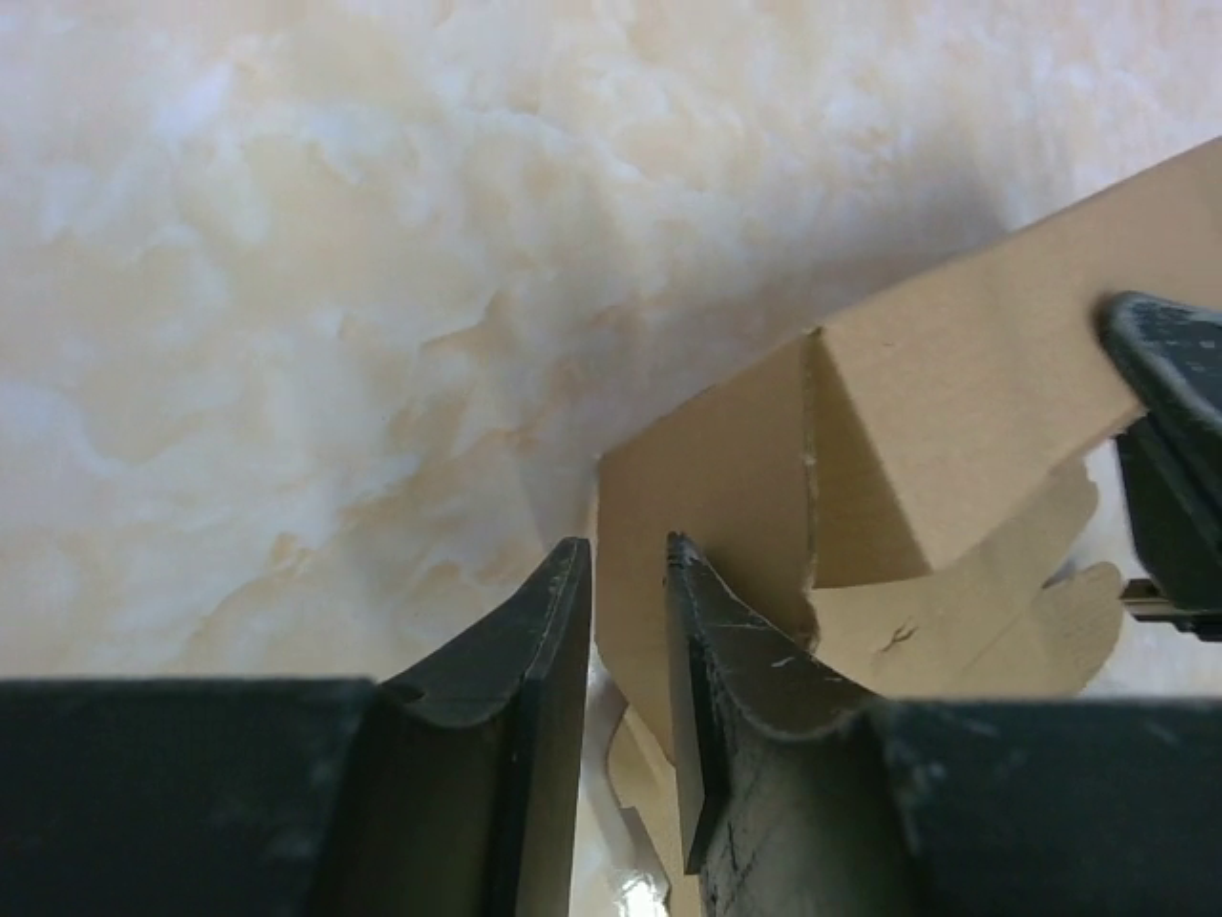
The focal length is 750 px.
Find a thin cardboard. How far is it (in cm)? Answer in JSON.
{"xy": [884, 440], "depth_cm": 13.1}
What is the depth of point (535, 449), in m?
0.198
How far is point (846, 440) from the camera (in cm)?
13.3
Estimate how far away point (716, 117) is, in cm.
23.4
